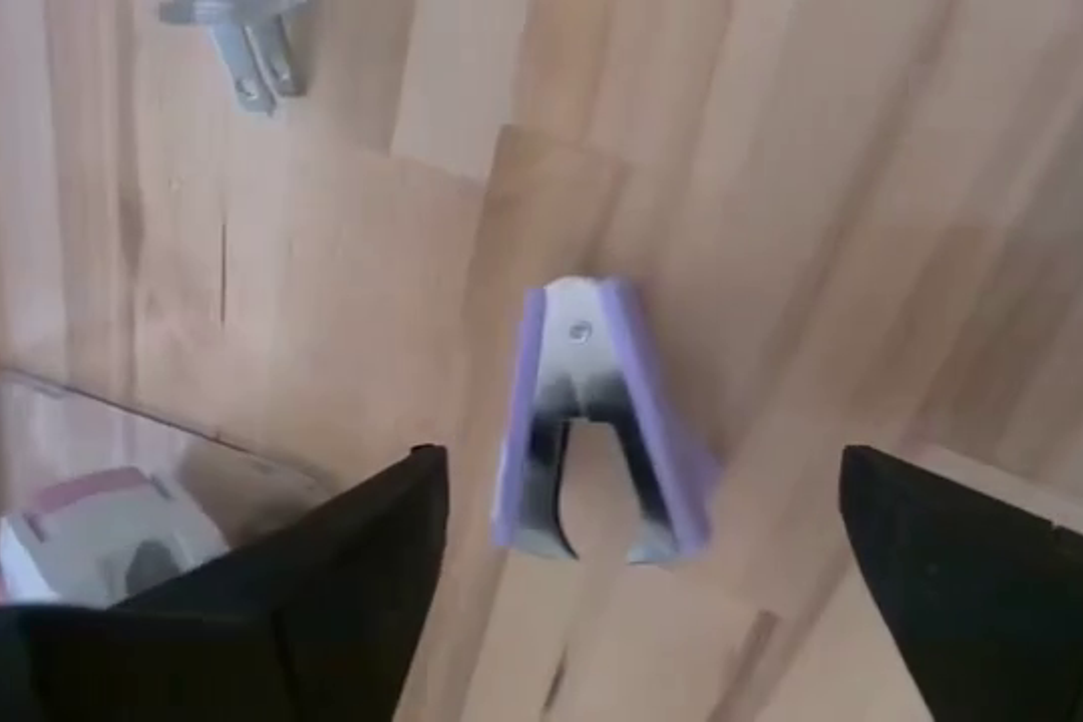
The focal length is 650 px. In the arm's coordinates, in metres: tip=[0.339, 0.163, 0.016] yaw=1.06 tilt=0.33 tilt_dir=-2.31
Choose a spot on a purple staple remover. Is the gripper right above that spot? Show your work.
Purple staple remover: at (584, 380)
Spot straight below the gripper: (666, 456)
Gap right in the picture ≈ -0.016 m
Gap up in the picture ≈ 0.013 m
Picture right, in the arm's axes = (cos(yaw), sin(yaw)) = (cos(1.06), sin(1.06)) = (0.489, 0.872)
Picture up, in the arm's axes = (-sin(yaw), cos(yaw)) = (-0.872, 0.489)
Move = gap right × picture right + gap up × picture up = -0.016 × (0.489, 0.872) + 0.013 × (-0.872, 0.489) = (-0.019, -0.008) m
Goal = tip + move = (0.339, 0.163) + (-0.019, -0.008) = (0.320, 0.155) m
Length of the move = √((-0.019)² + (-0.008)²) = 0.021 m
Lined up (within 0.02 m)? 0.021 ≥ 0.02, so no
